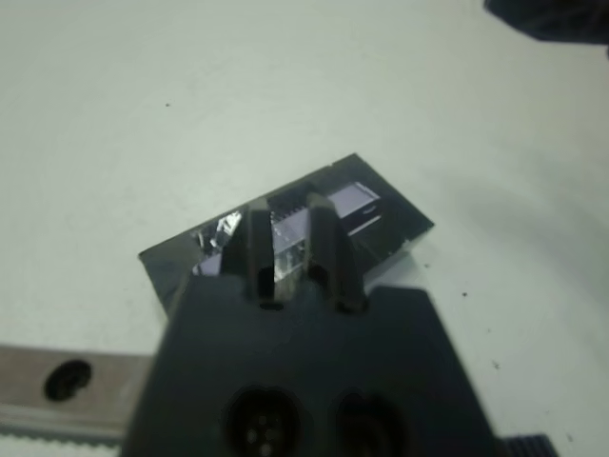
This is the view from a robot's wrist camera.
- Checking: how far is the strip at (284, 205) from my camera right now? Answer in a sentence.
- The camera depth at the strip at (284, 205) is 14.0 cm.
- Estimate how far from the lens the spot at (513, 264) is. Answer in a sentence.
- Looking through the camera, the spot at (513, 264) is about 15.7 cm away.
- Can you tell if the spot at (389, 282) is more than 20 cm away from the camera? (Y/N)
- N
